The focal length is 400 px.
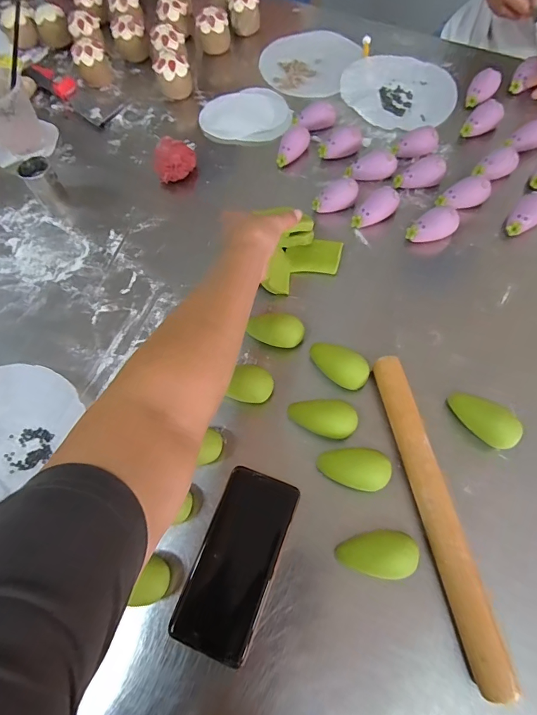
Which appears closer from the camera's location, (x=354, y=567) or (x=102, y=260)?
(x=354, y=567)

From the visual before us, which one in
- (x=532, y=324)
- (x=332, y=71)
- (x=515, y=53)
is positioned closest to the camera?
(x=532, y=324)

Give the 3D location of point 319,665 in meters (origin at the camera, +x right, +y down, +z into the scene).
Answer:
(0.044, 0.268, 0.346)

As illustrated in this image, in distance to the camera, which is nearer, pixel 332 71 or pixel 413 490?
pixel 413 490

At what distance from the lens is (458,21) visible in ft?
2.622

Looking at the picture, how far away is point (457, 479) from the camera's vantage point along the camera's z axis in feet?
1.337

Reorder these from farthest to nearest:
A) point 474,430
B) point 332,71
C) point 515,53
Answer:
point 515,53 > point 332,71 > point 474,430

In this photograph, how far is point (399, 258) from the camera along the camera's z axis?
0.535 m

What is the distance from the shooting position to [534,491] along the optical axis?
1.302 ft

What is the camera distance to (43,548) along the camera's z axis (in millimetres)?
177

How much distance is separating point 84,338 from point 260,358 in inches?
8.85

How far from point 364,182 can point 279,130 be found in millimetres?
172

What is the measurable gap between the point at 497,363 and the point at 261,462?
11.62 inches

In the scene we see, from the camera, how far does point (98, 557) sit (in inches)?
7.12

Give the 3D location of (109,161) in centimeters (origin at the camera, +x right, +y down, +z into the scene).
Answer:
(-25.5, -31.5, 63.8)

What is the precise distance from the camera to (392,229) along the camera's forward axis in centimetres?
55.7

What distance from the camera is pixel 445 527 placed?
1.194 ft

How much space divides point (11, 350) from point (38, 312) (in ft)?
0.195

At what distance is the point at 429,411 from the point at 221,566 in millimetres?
274

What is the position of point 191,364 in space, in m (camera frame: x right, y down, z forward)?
(-0.057, 0.005, 0.297)

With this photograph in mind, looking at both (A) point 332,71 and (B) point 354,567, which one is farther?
(A) point 332,71

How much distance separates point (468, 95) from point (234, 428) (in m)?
0.660

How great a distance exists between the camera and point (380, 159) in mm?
579
